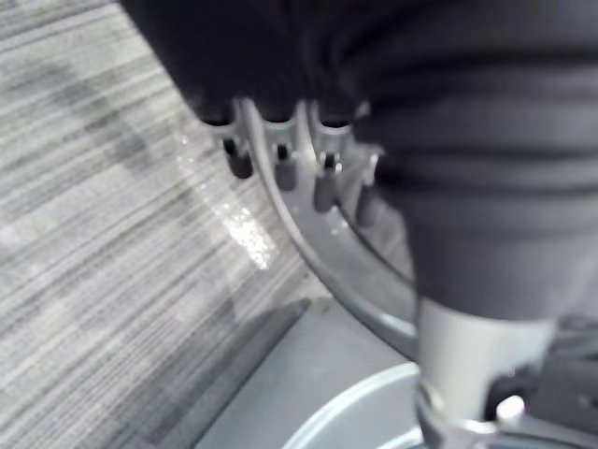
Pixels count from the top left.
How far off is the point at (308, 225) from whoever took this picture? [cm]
20.1
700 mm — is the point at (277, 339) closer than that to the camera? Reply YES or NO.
YES
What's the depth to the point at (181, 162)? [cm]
49.0
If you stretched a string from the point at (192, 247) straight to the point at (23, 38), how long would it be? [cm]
37.4
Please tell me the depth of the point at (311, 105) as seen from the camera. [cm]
11.2
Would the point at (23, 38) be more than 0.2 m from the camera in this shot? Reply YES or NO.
YES
